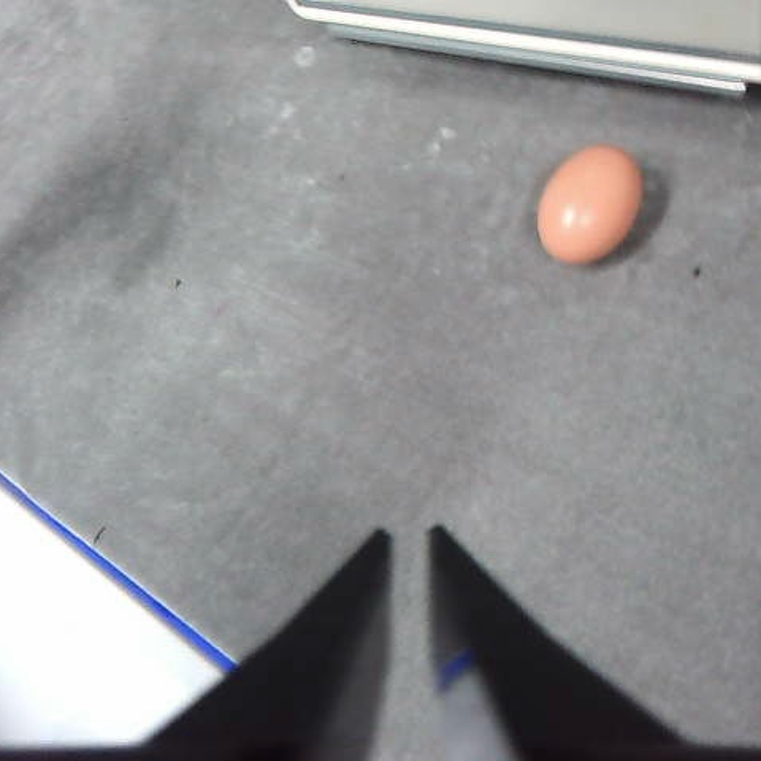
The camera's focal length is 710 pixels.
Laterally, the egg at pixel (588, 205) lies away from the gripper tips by 0.081 m to the right.
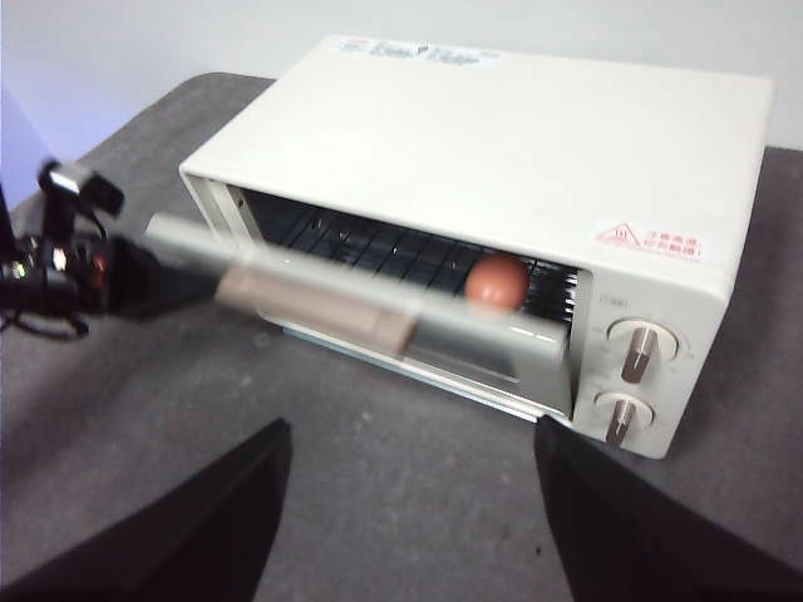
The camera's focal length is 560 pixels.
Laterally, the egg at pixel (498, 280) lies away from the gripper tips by 0.063 m to the right.
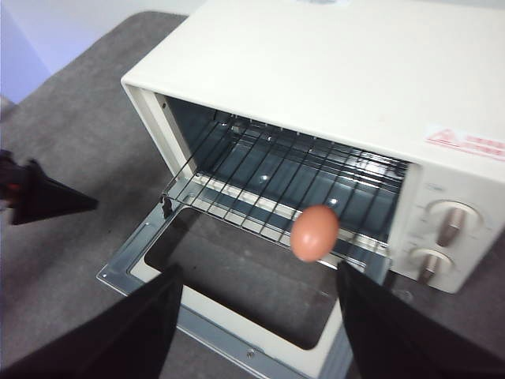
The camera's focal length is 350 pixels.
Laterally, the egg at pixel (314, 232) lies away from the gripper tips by 0.054 m to the right.
